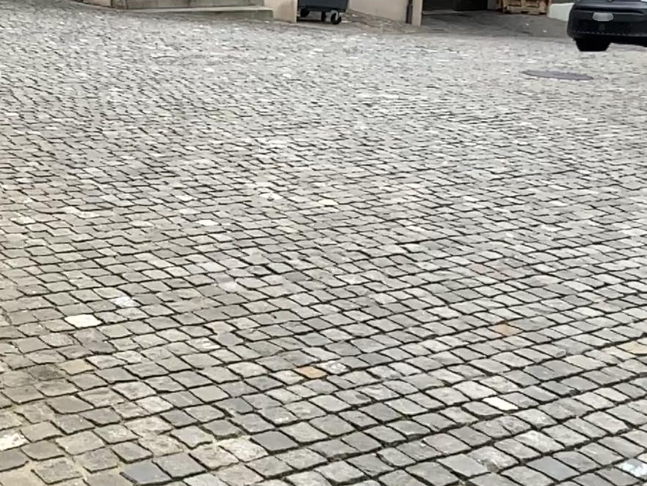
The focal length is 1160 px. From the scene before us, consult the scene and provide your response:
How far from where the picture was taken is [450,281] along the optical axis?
4.95 m

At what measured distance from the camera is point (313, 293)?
4590 mm

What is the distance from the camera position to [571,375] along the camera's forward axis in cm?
406

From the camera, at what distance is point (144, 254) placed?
4841 mm

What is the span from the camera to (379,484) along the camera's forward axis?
10.1 feet

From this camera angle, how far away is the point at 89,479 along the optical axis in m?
2.89
